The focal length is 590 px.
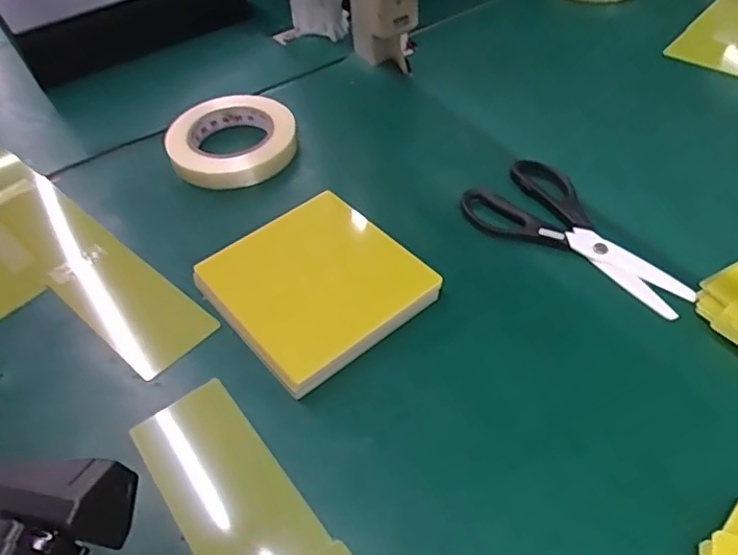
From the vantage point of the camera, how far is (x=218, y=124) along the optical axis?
0.593 m

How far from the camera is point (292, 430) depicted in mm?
382

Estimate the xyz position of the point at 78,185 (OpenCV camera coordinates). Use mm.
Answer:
(-273, -87, 554)

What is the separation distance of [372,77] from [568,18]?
278 millimetres

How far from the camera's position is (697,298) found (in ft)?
1.375

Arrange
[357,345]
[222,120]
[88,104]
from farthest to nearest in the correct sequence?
1. [88,104]
2. [222,120]
3. [357,345]

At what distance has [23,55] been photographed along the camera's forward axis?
702 mm

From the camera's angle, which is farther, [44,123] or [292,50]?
[44,123]

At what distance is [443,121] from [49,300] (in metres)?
0.411

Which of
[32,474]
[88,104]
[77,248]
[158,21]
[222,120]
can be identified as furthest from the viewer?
[88,104]

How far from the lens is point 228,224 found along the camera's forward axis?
528 mm

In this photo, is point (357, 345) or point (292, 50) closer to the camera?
point (357, 345)

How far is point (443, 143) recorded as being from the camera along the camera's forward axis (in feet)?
1.983

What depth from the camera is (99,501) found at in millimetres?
230

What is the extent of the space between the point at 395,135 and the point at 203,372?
0.335 meters

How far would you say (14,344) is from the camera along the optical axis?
1.408 ft

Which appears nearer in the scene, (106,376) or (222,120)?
(106,376)

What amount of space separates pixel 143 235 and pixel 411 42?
1.216 ft

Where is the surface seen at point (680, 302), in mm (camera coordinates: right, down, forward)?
(225, 18, 427)

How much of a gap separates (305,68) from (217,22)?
14.5cm

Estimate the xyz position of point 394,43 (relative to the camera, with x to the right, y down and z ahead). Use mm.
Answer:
(27, -245, 616)

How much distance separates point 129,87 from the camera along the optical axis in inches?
28.64

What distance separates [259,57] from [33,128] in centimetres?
33.2
